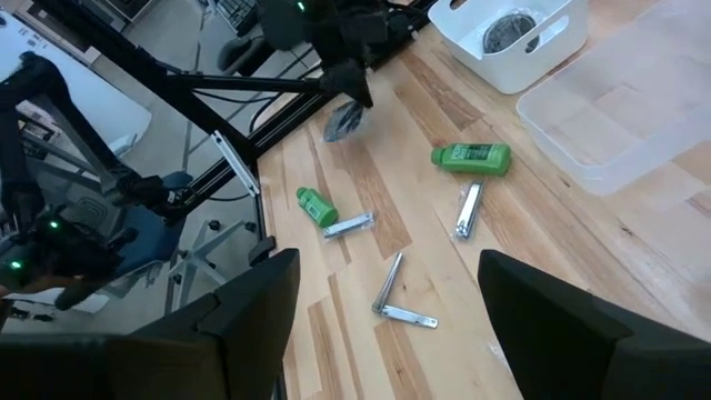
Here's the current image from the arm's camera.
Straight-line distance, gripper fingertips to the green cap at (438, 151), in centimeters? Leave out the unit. 39.9
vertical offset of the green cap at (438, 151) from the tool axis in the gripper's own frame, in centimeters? down: 5.1
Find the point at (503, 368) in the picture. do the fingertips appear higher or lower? higher
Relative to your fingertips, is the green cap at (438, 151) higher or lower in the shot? higher
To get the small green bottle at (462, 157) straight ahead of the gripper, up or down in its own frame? down
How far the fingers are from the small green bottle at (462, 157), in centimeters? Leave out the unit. 37.3
